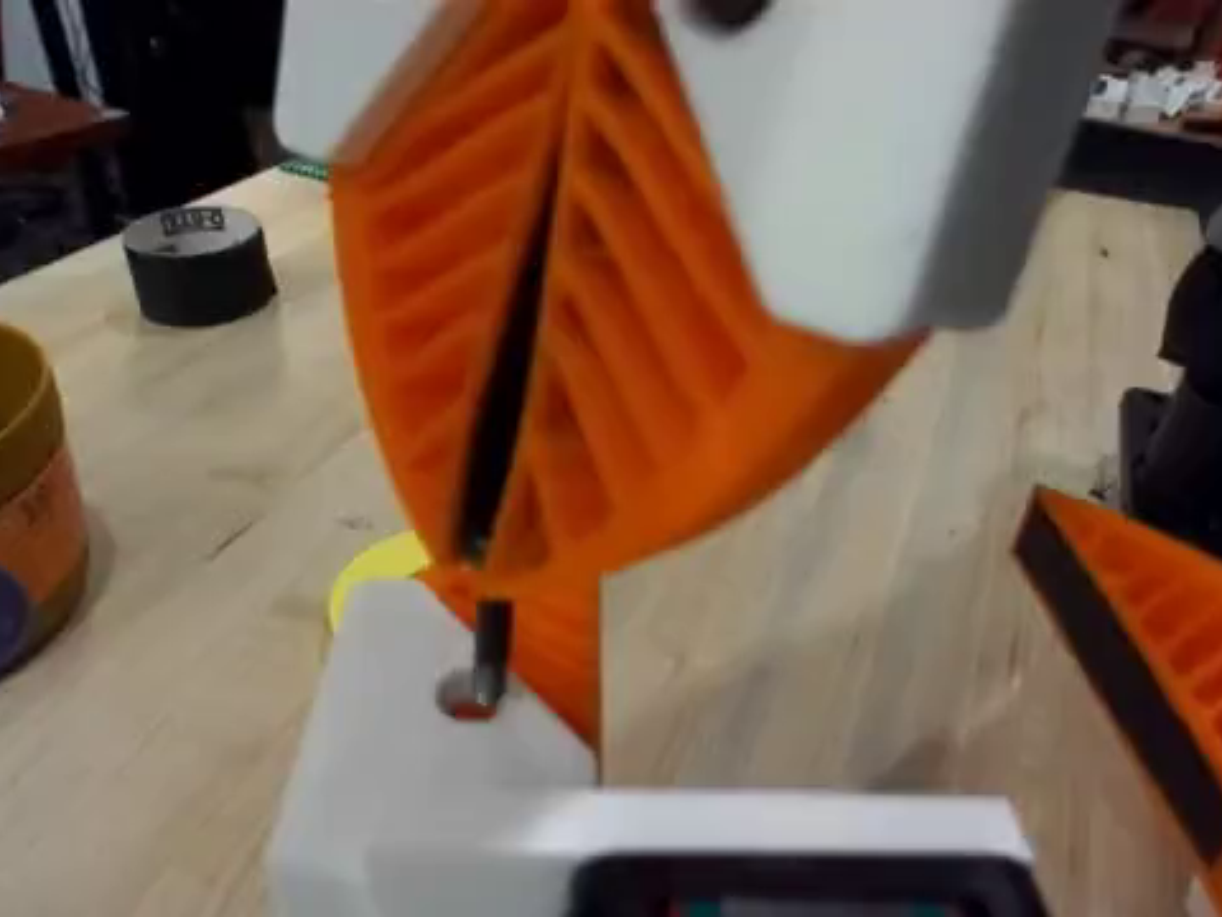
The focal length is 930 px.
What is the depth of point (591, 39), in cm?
10.9
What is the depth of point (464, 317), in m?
0.13
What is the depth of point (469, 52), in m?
0.12
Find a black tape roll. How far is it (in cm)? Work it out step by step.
Pixel: (199, 258)
Endpoints: (133, 281), (266, 248)
Apparent size = √((266 - 133)² + (281 - 248)²) = 137 px
True size ≈ 8.3 cm
Distance = focal length · true size / apparent size = 930 · 8.3 / 137 = 56.3 cm
